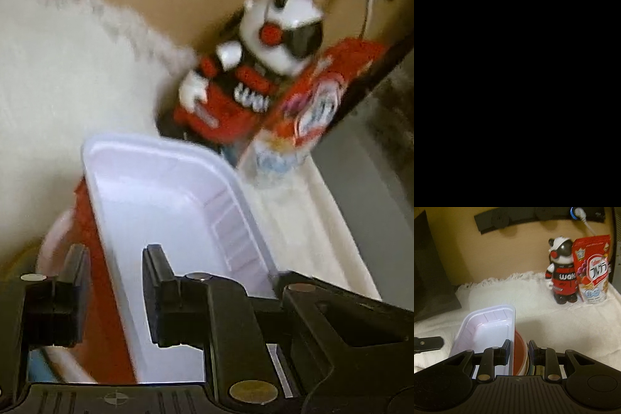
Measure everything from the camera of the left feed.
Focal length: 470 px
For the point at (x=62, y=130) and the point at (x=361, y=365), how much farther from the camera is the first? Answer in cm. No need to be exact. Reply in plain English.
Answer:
Subtracting the depth of the point at (x=361, y=365) from that of the point at (x=62, y=130) gives 39 cm.
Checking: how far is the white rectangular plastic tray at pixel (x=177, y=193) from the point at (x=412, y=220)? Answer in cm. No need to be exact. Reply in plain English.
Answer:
Measured in 3D, the distance from the white rectangular plastic tray at pixel (x=177, y=193) to the point at (x=412, y=220) is 45 cm.
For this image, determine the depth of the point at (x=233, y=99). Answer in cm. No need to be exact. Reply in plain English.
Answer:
In this image, the depth of the point at (x=233, y=99) is roughly 52 cm.
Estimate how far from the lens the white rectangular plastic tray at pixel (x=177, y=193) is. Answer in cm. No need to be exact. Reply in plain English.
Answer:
The white rectangular plastic tray at pixel (x=177, y=193) appears at a camera distance of 29 cm.
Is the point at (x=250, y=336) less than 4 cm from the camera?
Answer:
no
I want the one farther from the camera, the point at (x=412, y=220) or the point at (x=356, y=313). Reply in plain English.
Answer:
Ranking the point at (x=412, y=220) and the point at (x=356, y=313) by depth, the farther comes out as the point at (x=412, y=220).
